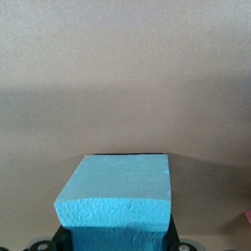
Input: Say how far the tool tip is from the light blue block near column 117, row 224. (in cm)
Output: Approximately 4.3cm
